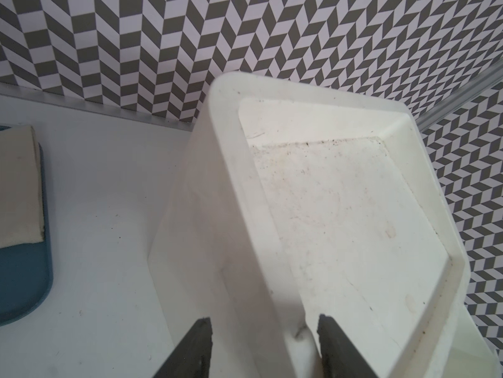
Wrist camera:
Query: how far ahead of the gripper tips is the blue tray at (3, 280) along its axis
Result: 0.106 m
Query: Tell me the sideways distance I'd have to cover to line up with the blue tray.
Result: 0.272 m left
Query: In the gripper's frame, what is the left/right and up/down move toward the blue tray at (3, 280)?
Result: 0.272 m left, then 0.086 m down
